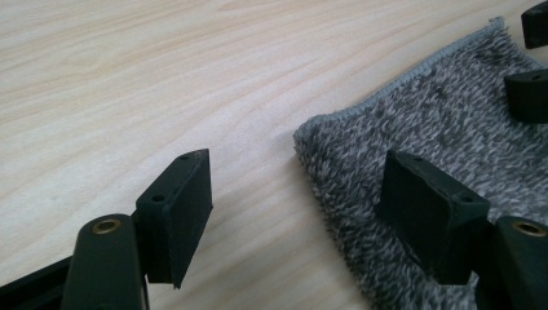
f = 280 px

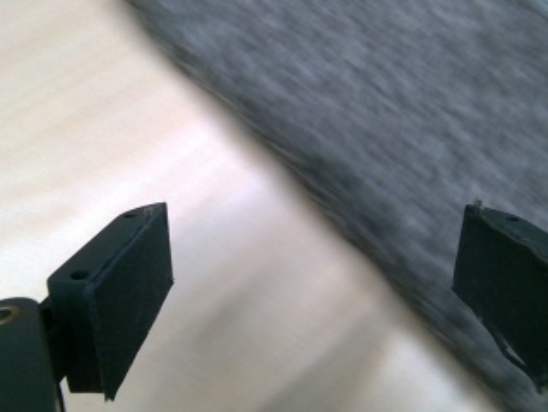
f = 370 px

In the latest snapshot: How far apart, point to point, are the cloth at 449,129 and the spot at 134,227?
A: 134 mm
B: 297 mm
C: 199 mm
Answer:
A: 134 mm
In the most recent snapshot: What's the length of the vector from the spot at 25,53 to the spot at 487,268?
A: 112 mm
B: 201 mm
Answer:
B: 201 mm
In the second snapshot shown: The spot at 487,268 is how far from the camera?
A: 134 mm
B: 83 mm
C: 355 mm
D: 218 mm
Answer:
B: 83 mm
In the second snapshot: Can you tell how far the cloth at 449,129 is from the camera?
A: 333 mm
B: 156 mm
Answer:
B: 156 mm
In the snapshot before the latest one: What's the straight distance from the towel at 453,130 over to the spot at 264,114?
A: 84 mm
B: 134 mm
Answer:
A: 84 mm
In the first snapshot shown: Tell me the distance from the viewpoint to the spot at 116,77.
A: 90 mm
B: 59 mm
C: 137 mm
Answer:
C: 137 mm
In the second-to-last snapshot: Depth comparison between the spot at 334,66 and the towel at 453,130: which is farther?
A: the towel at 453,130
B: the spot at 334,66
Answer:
B: the spot at 334,66
